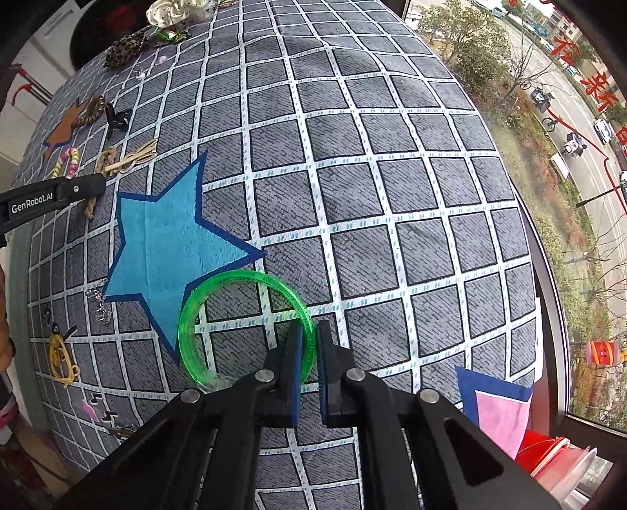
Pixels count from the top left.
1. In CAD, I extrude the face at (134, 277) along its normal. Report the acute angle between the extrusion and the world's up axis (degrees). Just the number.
0
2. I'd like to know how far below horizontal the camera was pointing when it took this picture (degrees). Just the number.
80
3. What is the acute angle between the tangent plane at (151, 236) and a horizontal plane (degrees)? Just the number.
0
